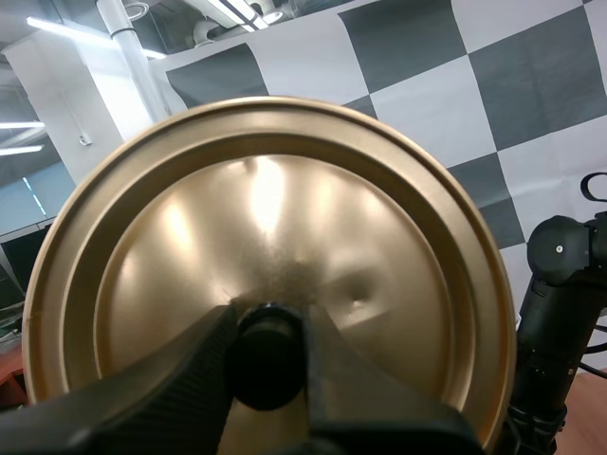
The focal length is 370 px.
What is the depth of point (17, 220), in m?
4.46
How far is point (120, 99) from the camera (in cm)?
373.5
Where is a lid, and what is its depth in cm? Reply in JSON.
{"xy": [249, 203], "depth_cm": 14.9}
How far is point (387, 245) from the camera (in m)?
0.15
